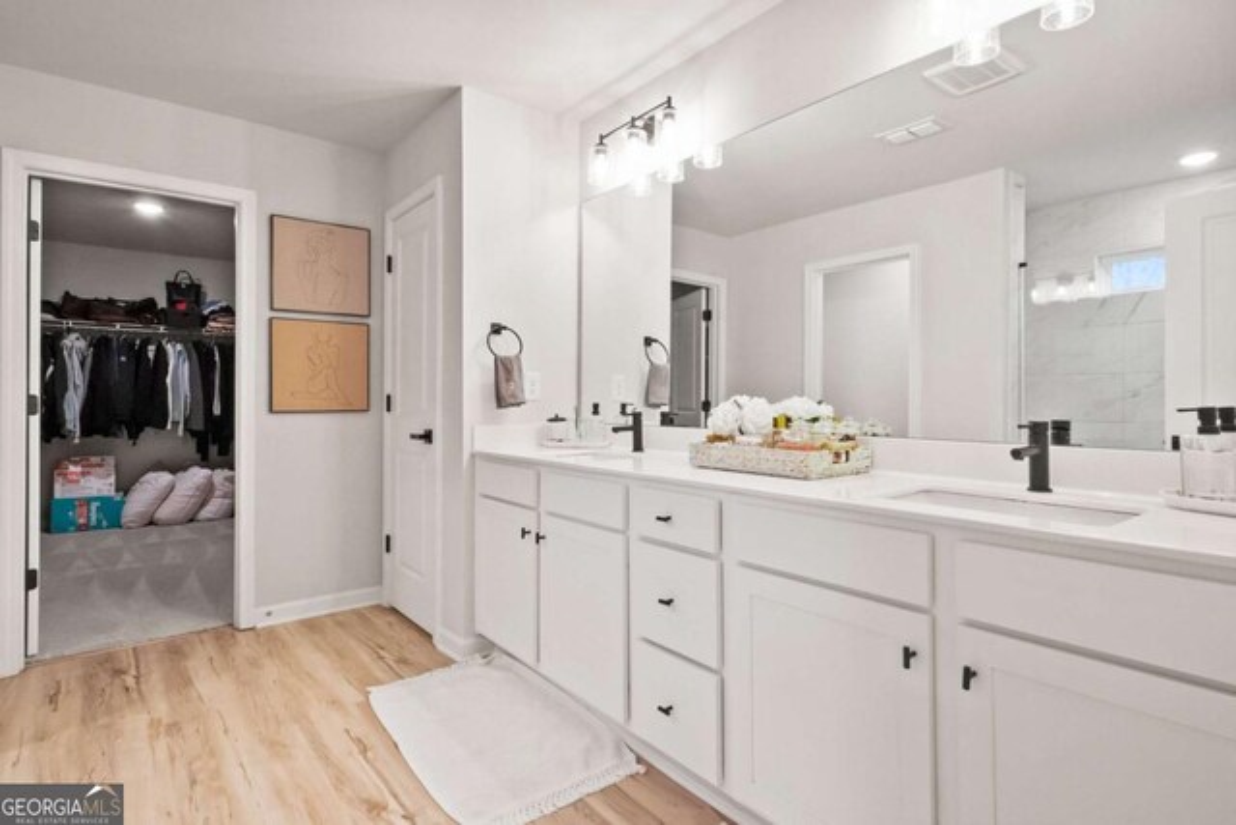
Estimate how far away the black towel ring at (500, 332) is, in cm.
278.7
